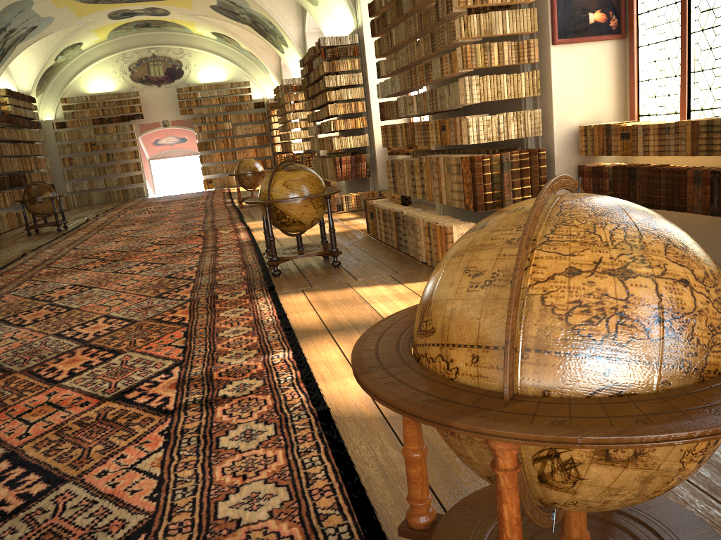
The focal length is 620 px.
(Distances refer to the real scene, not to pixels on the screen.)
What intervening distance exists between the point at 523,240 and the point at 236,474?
7.30ft

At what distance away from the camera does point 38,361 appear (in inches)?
215

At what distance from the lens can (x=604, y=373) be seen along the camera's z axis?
1398 mm

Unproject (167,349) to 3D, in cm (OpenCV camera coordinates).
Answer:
(-166, 58, 535)

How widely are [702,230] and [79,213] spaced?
75.3 feet

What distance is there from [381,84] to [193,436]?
7.25 meters

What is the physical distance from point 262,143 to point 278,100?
23.2ft

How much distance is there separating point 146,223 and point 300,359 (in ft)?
42.9

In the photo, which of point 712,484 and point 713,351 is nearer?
point 713,351

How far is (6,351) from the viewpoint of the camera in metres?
5.89

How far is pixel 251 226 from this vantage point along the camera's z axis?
45.1 feet

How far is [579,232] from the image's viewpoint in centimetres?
153

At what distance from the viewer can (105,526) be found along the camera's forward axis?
9.29ft

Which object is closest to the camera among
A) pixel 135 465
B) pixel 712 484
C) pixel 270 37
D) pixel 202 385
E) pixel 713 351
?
pixel 713 351

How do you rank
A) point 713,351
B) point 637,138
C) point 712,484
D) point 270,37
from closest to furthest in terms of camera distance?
point 713,351
point 712,484
point 637,138
point 270,37

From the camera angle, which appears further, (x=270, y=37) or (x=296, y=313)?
(x=270, y=37)

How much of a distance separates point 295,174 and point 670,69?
431 cm

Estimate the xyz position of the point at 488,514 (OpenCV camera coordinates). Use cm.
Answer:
(46, 84, 225)

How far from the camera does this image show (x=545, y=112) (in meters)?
6.86

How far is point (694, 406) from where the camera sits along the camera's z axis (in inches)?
51.4

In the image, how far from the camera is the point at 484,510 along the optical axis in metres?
2.27

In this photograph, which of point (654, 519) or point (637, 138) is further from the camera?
point (637, 138)

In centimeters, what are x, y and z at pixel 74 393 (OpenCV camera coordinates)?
(-209, 81, 457)
